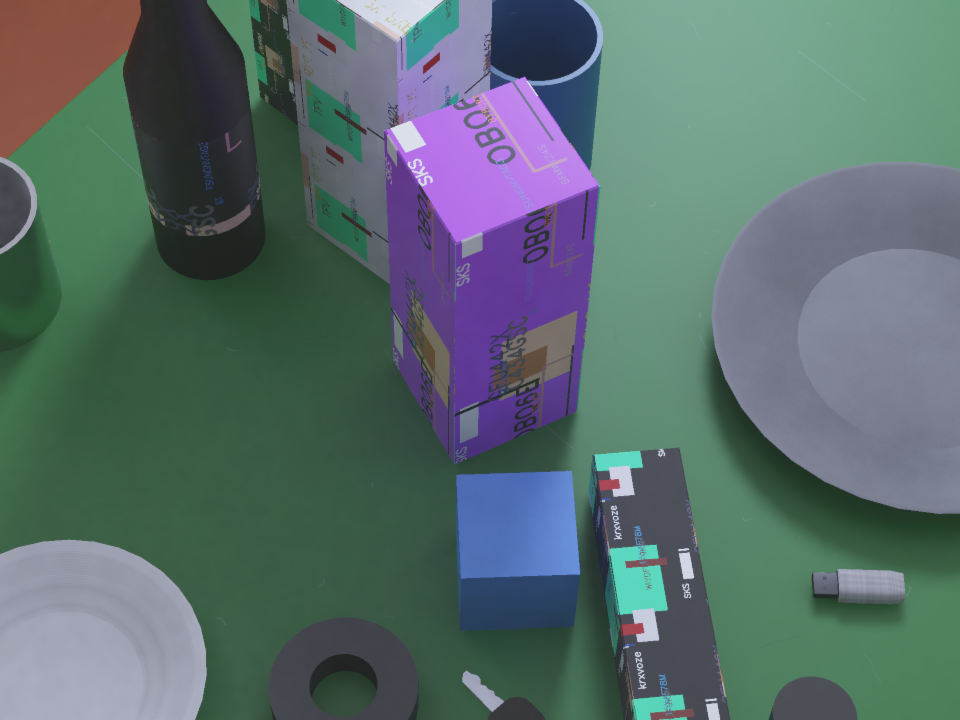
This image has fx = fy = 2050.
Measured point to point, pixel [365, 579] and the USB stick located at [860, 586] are 0.243 m apart.
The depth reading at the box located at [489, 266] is 0.916 m.
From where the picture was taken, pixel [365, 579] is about 1.011 m away.
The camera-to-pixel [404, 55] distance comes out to 0.950 m.
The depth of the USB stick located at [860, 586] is 1.002 m.
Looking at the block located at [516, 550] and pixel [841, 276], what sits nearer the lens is the block located at [516, 550].
